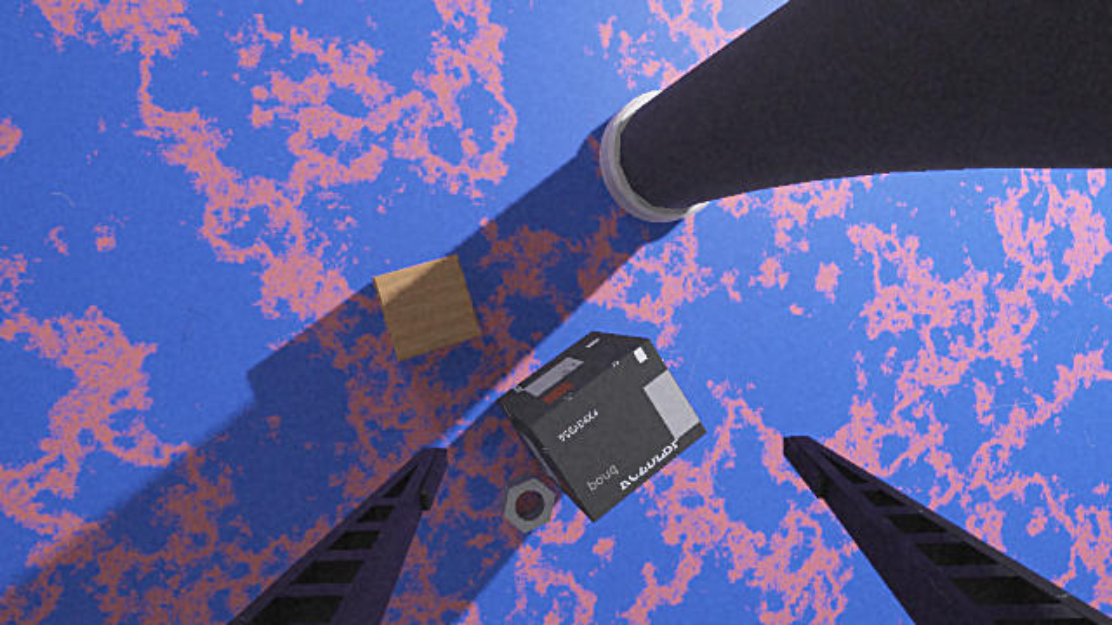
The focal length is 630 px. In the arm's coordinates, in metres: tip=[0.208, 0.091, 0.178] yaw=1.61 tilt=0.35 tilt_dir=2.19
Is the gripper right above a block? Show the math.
Block: at (426, 306)
Spot straight below the gripper: (464, 357)
Gap right in the picture: about -0.028 m
Gap up in the picture: about 0.035 m
Picture right, in the arm's axes = (cos(yaw), sin(yaw)) = (cos(1.61), sin(1.61)) = (-0.039, 0.999)
Picture up, in the arm's axes = (-sin(yaw), cos(yaw)) = (-0.999, -0.039)
Move = gap right * picture right + gap up * picture up = -0.028 * (-0.039, 0.999) + 0.035 * (-0.999, -0.039) = (-0.034, -0.029) m
New position = tip + move = (0.208, 0.091) + (-0.034, -0.029) = (0.174, 0.062) m
Length of the move = sqrt((-0.034)^2 + (-0.029)^2) = 0.045 m
Lined up (within 0.02 m)? 0.045 >= 0.02, so no
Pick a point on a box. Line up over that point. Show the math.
Box: at (602, 419)
Spot straight below the gripper: (464, 357)
Gap right in the picture: about 0.060 m
Gap up in the picture: about -0.029 m
Picture right, in the arm's axes = (cos(yaw), sin(yaw)) = (cos(1.61), sin(1.61)) = (-0.039, 0.999)
Picture up, in the arm's axes = (-sin(yaw), cos(yaw)) = (-0.999, -0.039)
Move = gap right * picture right + gap up * picture up = 0.060 * (-0.039, 0.999) + (-0.029) * (-0.999, -0.039) = (0.027, 0.061) m
New position = tip + move = (0.208, 0.091) + (0.027, 0.061) = (0.235, 0.152) m
Length of the move = sqrt(0.027^2 + 0.061^2) = 0.067 m
Lined up already (within 0.02 m)? 0.067 >= 0.02, so no
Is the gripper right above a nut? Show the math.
Nut: at (536, 513)
Spot straight below the gripper: (464, 357)
Gap right in the picture: about 0.043 m
Gap up in the picture: about -0.108 m
Picture right, in the arm's axes = (cos(yaw), sin(yaw)) = (cos(1.61), sin(1.61)) = (-0.039, 0.999)
Picture up, in the arm's axes = (-sin(yaw), cos(yaw)) = (-0.999, -0.039)
Move = gap right * picture right + gap up * picture up = 0.043 * (-0.039, 0.999) + (-0.108) * (-0.999, -0.039) = (0.106, 0.047) m
New position = tip + move = (0.208, 0.091) + (0.106, 0.047) = (0.314, 0.138) m
Length of the move = sqrt(0.106^2 + 0.047^2) = 0.116 m
Lined up (within 0.02 m)? 0.116 >= 0.02, so no
